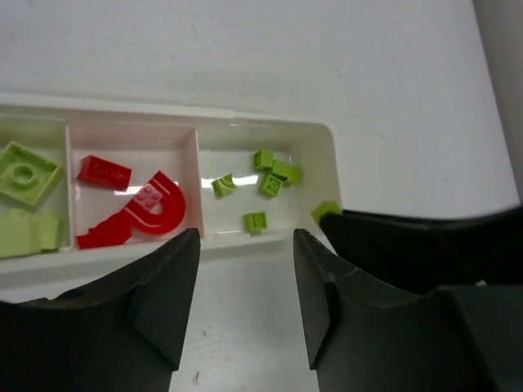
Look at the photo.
If the green lego near (29, 177) is towed to the right on screen, is it being pulled toward the lime green brick near (328, 207)? yes
Gust hitting the green lego near (29, 177) on its outward-facing side: would it move right or left in the photo? right
If the lime green brick near (328, 207) tows the red lego near (100, 171) behind it, which way is the pair heading in the image, right or left? right
To make the centring error on the red lego near (100, 171) worse, should the camera be rotated right or left? right
